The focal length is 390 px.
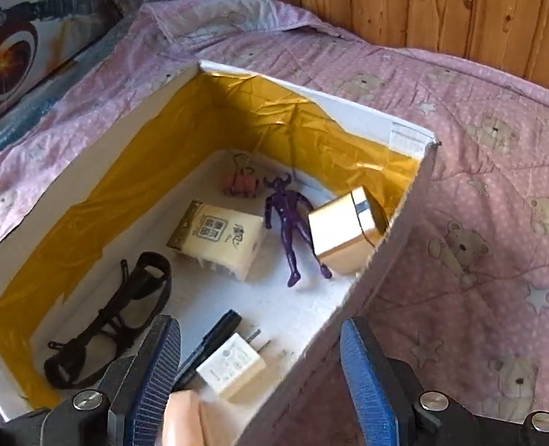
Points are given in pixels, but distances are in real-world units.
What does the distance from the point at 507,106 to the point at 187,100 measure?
39.6cm

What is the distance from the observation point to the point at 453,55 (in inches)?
19.25

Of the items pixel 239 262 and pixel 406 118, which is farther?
pixel 406 118

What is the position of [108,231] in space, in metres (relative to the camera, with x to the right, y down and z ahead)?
(-0.151, 0.008, 0.335)

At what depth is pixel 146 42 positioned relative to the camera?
1.931 feet

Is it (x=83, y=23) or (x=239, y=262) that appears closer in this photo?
(x=239, y=262)

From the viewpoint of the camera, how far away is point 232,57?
1.787 feet

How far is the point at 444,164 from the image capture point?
0.39 m

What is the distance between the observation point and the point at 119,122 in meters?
0.30

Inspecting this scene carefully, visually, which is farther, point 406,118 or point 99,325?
point 406,118

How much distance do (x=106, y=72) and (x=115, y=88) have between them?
41 mm

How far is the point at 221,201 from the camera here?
1.280 ft

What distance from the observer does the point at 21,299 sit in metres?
0.27

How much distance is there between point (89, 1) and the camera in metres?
0.59

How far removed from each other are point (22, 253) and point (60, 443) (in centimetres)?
25.4

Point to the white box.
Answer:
(395, 241)

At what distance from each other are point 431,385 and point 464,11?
45.7cm

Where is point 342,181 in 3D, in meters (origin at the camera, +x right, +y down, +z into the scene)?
(0.061, -0.037, 0.346)
